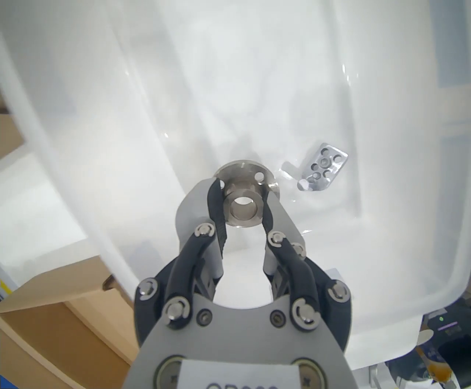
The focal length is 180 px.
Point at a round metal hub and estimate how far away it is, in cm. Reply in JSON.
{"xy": [244, 178], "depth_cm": 13.3}
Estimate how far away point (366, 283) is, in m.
0.21
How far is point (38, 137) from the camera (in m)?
0.16
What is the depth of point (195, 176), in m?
0.17
